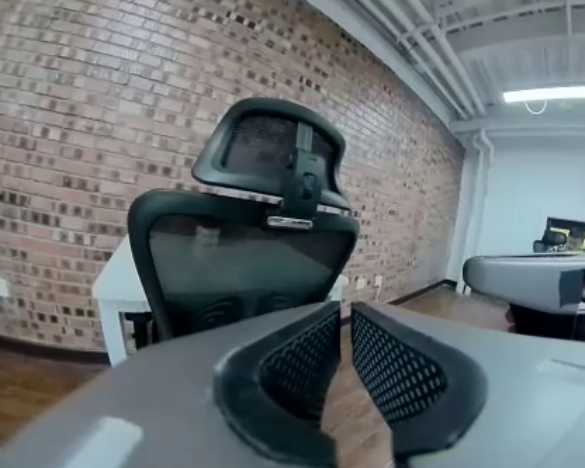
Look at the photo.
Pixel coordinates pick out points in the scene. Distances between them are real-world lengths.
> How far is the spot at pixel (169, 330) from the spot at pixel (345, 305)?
1.51 m
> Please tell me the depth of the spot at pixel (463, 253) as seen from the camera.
2.45 m
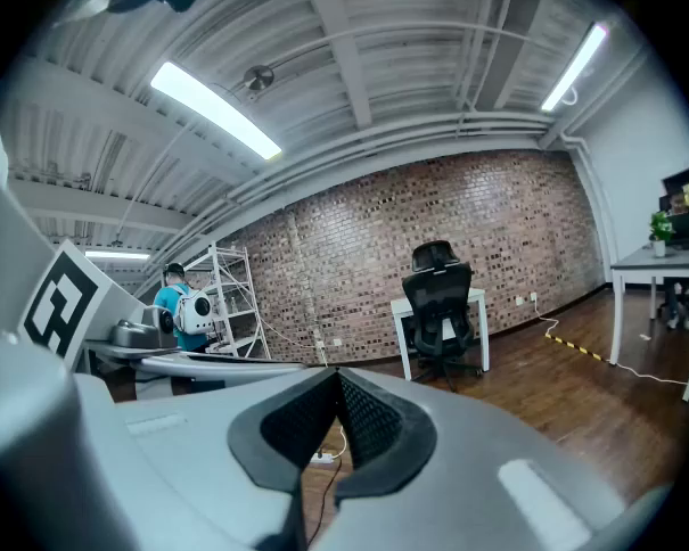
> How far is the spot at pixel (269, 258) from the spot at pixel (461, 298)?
2.31 m
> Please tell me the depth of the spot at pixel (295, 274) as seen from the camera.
2.21 m
